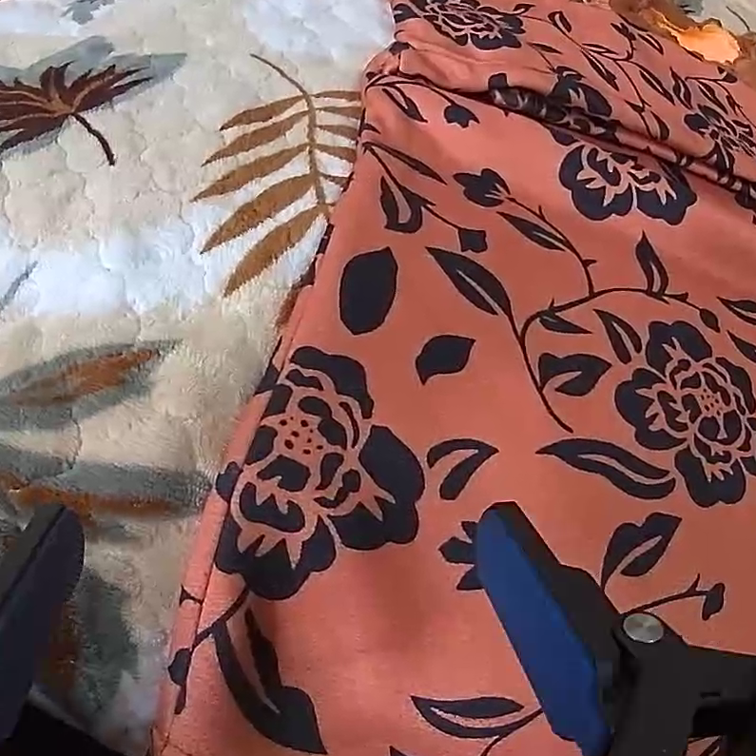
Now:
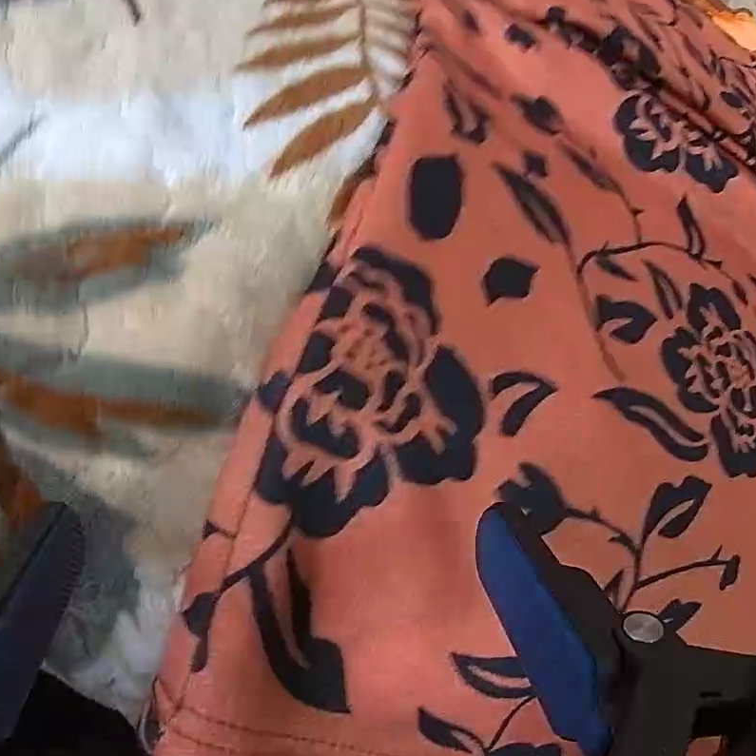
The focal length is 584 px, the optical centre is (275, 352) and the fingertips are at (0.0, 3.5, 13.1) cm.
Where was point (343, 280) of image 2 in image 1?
[284, 380]
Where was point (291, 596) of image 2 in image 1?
[252, 650]
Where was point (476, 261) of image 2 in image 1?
[410, 344]
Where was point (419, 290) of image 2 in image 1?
[353, 380]
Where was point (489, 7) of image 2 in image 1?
[429, 90]
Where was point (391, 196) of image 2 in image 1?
[326, 298]
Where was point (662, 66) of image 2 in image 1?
[613, 107]
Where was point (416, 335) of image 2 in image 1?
[351, 419]
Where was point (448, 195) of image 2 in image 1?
[381, 288]
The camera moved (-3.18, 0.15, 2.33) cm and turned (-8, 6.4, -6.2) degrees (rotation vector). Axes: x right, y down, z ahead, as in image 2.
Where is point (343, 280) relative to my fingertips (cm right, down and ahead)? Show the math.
Same point in image 1: (284, 380)
Lens distortion: small
Without the rotation = (284, 380) rotated by (8, -6.4, 6.2) degrees = (220, 296)
Parallax in x = 220 − 343 = -123 px
Pixels from centre = 220 − 275 = -55 px
Depth = (focal length × move right − pixels from centre × move ahead) ÷ parallax = (584 × (-3.18) − (-55) × 2.33) ÷ (-123) = (-1857.12 − (-128.15)) ÷ (-123) = -1728.97 ÷ (-123) = 14.1 cm
Right of the camera = (x − centre x) × depth ÷ focal length = (343 − 275) × 14.1 ÷ 584 = 1.6 cm
Down from the camera = (y − centre y) × depth ÷ focal length = (280 − 352) × 14.1 ÷ 584 = -1.7 cm
From the fingertips = (right, down, depth) − fingertips = (1.6, -1.7, 14.1) − (0.0, 3.5, 13.1) = (1.6, -5.2, 1.0) cm
Between the fingers? no
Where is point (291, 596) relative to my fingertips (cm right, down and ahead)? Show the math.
Same point in image 1: (252, 650)
Lens distortion: significant, but it mostly cancels in the depth
Without the rotation = (252, 650) rotated by (8, -6.4, 6.2) degrees = (163, 549)
Parallax in x = 163 − 291 = -128 px
Pixels from centre = 163 − 275 = -112 px
Depth = (focal length × move right − pixels from centre × move ahead) ÷ parallax = (584 × (-3.18) − (-112) × 2.33) ÷ (-128) = (-1857.12 − (-260.96)) ÷ (-128) = -1596.16 ÷ (-128) = 12.5 cm
Right of the camera ≈ 0.4 cm
Down from the camera ≈ 5.6 cm
From the fingertips = (right, down, depth) − fingertips = (0.4, 5.6, 12.5) − (0.0, 3.5, 13.1) = (0.4, 2.1, -0.6) cm
Between the fingers? no
